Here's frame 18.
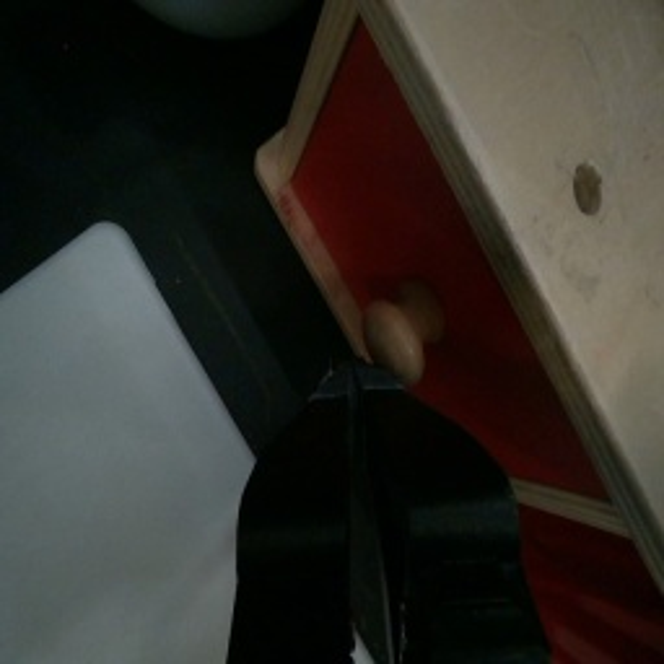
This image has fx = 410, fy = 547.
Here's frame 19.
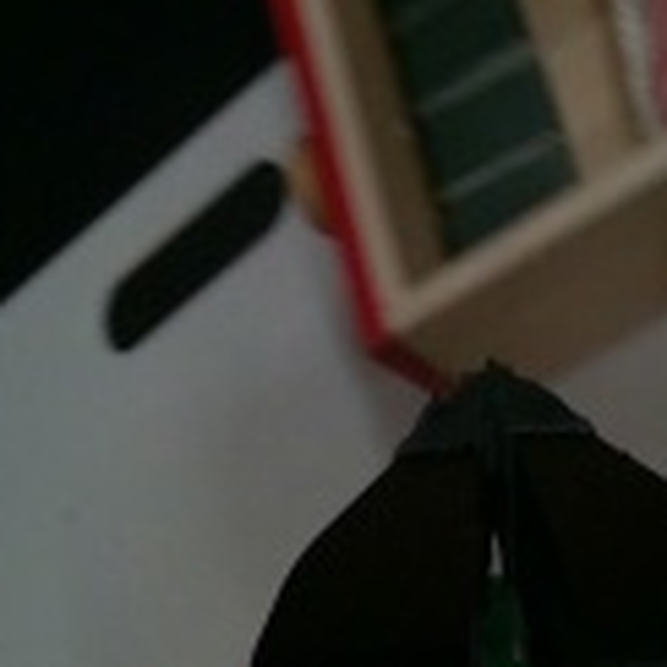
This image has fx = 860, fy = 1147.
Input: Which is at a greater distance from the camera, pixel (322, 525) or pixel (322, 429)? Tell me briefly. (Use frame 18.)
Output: Pixel (322, 429) sits farther back.
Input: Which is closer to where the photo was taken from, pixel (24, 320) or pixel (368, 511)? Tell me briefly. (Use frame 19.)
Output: Pixel (368, 511) is nearer the lens.
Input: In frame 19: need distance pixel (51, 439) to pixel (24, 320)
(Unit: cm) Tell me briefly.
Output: roughly 4.1 cm
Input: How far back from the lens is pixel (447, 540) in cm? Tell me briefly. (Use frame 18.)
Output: It's roughly 7.1 cm from the lens.
